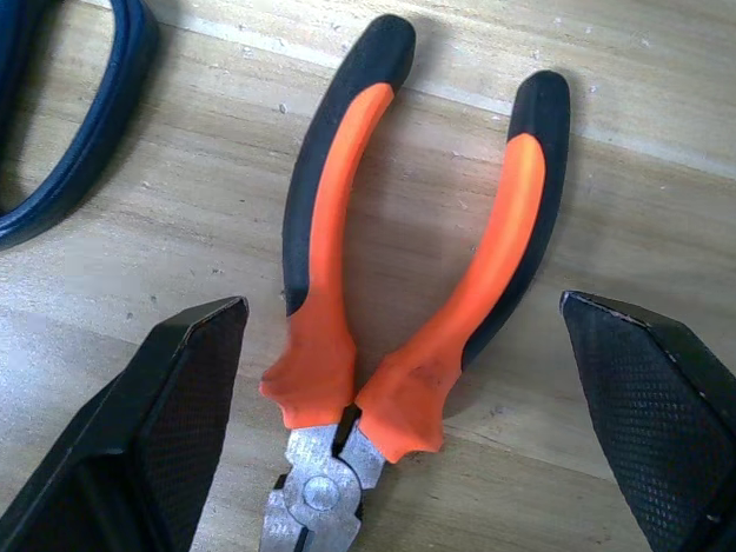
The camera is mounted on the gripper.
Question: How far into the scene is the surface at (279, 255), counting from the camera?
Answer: 11.8 cm

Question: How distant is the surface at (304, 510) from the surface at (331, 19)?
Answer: 11.7 cm

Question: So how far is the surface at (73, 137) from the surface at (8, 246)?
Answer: 3.1 cm

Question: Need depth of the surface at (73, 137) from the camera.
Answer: 11.6 cm

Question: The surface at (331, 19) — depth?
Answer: 11.7 cm

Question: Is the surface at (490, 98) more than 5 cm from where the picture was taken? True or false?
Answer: true

